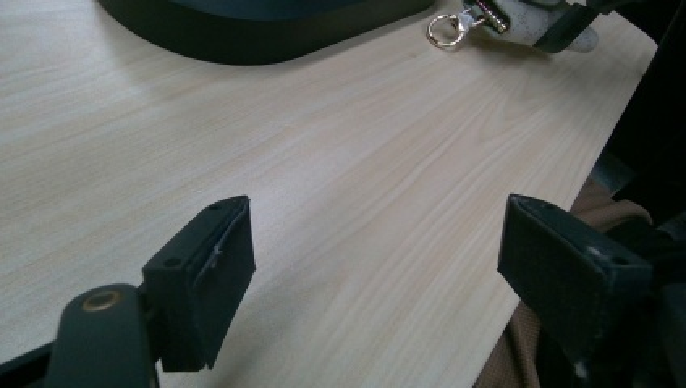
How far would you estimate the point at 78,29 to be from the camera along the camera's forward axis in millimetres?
175

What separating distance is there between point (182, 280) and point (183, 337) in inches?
0.48

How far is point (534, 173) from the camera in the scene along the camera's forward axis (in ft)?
0.76

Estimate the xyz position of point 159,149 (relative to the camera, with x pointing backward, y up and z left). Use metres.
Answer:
(-0.156, 0.020, 0.082)

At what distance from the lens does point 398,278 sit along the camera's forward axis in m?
0.16

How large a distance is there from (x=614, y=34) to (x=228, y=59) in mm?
468

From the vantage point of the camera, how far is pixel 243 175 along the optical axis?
16.3cm

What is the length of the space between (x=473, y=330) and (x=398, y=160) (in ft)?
0.31

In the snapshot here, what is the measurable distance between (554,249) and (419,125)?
0.512ft

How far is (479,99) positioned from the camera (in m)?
0.26

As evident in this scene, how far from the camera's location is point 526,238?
84 mm

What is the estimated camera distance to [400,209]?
182 mm

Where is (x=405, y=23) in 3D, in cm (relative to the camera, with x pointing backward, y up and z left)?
(-27.8, 13.6, -4.9)

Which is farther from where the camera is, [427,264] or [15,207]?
[427,264]

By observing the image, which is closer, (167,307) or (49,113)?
(167,307)

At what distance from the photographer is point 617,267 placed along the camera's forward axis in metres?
0.06

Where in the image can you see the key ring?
(444, 29)

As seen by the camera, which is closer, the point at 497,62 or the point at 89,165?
the point at 89,165
